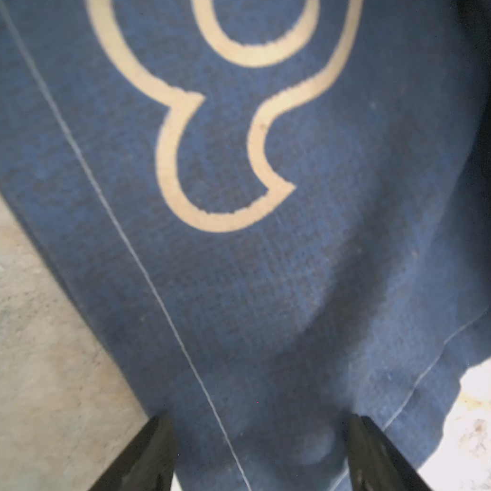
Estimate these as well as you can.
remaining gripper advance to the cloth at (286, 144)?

About 2.5 centimetres.

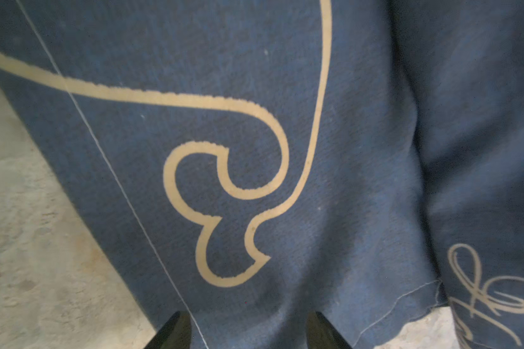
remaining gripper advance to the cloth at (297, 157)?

About 3.5 centimetres.

